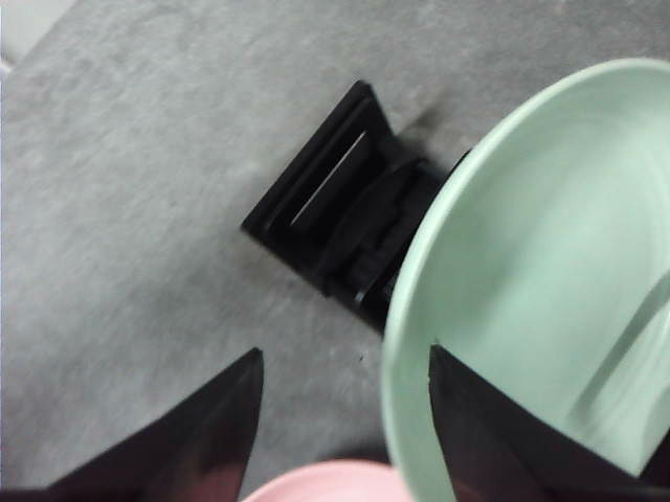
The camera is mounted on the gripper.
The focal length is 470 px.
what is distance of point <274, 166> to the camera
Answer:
38.3 cm
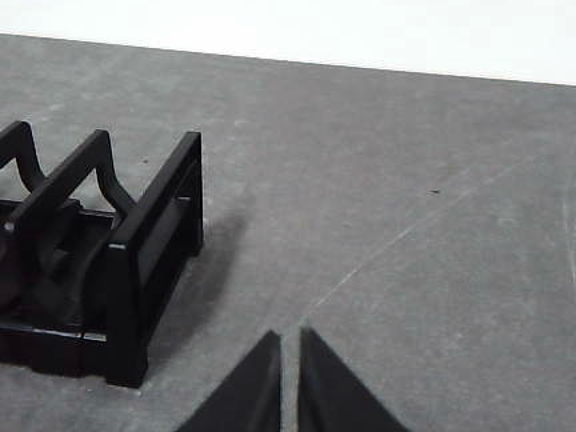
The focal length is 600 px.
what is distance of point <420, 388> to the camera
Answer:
29.0 cm
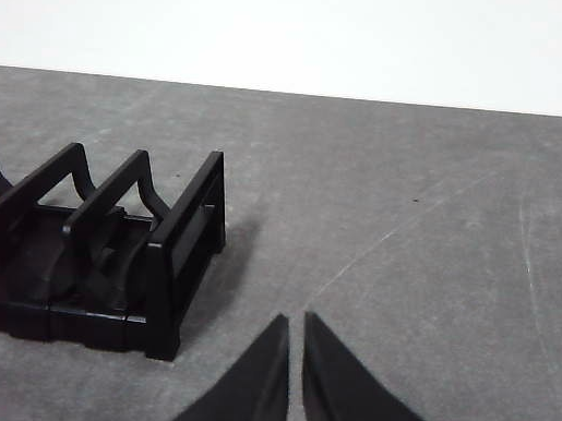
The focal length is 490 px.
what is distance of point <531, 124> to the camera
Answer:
66.3 cm
